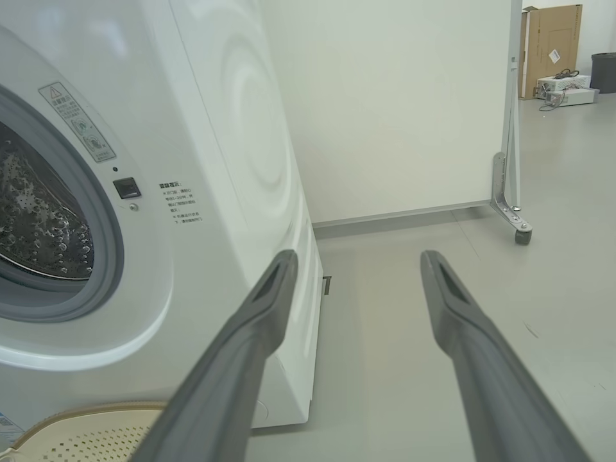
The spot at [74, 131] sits 32.5 centimeters from the camera.
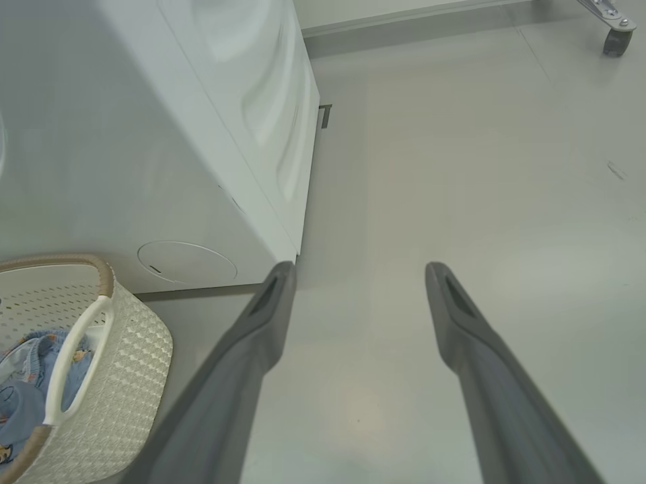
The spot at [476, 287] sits 37.3 centimeters from the camera.
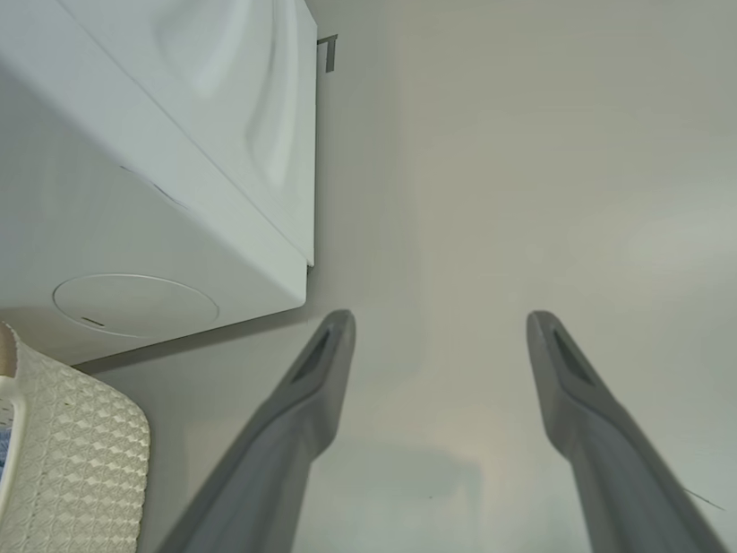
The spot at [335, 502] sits 29.4 centimeters from the camera.
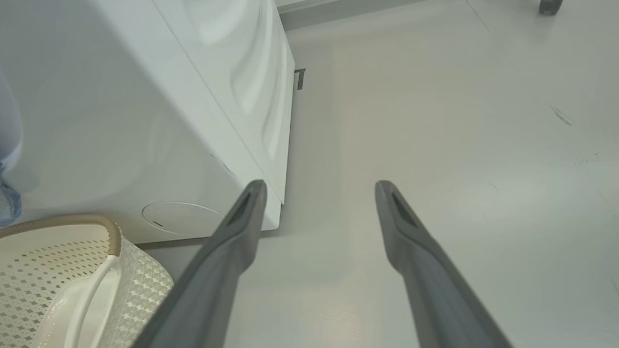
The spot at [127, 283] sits 28.9 centimeters from the camera.
